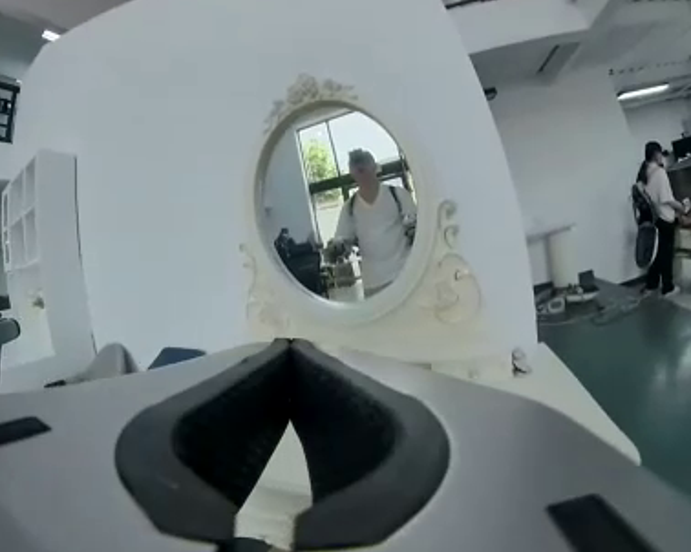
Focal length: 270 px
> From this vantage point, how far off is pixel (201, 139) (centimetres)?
Looks like 79.3 centimetres.
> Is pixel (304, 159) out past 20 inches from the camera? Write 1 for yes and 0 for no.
1
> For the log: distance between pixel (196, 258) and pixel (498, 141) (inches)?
Best guess: 39.2 inches.
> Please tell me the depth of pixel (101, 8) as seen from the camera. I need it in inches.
79.0 inches from the camera.
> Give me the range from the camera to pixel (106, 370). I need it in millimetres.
Pixel (106, 370) sits about 1071 millimetres away.
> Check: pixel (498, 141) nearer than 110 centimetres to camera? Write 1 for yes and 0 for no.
1
